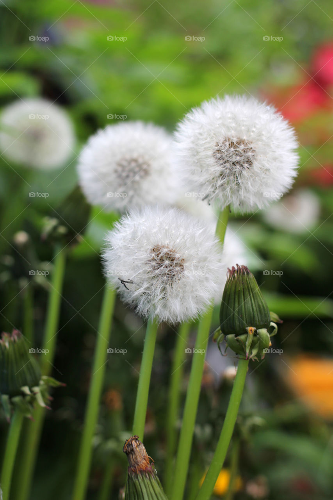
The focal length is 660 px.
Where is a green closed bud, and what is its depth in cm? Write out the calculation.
Position in the image: (245, 316)
Endpoints: (237, 264), (251, 358)
Size in the image = √((251 − 237)² + (358 − 264)²) = 95 px
Actual size ≈ 3.3 cm
Distance = focal length × actual size ÷ size in the image = 660 × 3.3 ÷ 95 = 22.9 cm
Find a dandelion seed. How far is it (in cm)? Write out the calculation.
Position in the image: (237, 152)
Endpoints: (180, 123), (292, 181)
Size in the image = √((292 − 180)² + (181 − 123)²) = 126 px
Actual size ≈ 4.7 cm
Distance = focal length × actual size ÷ size in the image = 660 × 4.7 ÷ 126 = 24.6 cm
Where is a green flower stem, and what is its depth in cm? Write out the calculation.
Position in the image: (175, 400)
Endpoints: (166, 491), (182, 323)
Size in the image = √((182 − 166)² + (491 − 323)²) = 169 px
Actual size ≈ 8.1 cm
Distance = focal length × actual size ÷ size in the image = 660 × 8.1 ÷ 169 = 31.6 cm
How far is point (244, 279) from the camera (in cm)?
23.0
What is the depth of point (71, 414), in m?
0.39
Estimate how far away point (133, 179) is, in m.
0.30
